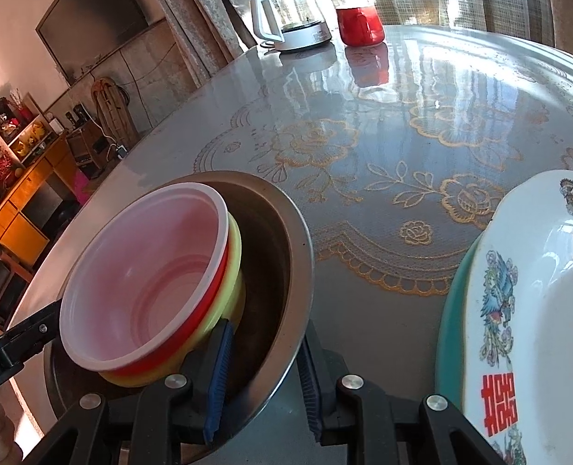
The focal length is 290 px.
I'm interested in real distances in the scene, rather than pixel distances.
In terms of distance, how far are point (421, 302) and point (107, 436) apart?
14.9cm

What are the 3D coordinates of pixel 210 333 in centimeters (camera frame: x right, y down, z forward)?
(-2.8, 3.7, 9.8)

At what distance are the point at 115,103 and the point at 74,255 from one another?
1665mm

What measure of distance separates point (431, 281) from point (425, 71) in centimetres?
33.6

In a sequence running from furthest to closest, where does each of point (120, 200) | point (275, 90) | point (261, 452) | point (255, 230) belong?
point (275, 90) → point (120, 200) → point (255, 230) → point (261, 452)

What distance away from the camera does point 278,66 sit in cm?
48.7

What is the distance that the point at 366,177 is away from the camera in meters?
0.213

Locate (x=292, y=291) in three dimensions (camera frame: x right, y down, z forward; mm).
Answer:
(2, 22, 106)

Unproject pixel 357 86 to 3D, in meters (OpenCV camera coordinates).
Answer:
(0.095, -0.191, 0.331)

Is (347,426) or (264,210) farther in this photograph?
(264,210)

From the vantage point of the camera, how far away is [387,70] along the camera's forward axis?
35.2 centimetres

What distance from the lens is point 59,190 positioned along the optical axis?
2.214 m

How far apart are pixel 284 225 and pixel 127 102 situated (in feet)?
6.093

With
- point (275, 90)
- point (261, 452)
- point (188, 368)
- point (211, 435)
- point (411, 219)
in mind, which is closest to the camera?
point (211, 435)

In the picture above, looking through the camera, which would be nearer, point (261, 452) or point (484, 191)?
point (261, 452)

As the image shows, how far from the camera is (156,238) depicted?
16.3 cm

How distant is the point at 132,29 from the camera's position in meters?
1.045

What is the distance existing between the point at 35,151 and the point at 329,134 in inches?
113.52

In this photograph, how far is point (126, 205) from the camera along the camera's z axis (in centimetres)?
30.3

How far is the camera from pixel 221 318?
0.106 metres

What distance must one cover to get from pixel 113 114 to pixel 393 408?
2012 millimetres

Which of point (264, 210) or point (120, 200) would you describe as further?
point (120, 200)

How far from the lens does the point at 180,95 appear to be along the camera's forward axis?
136.4 centimetres
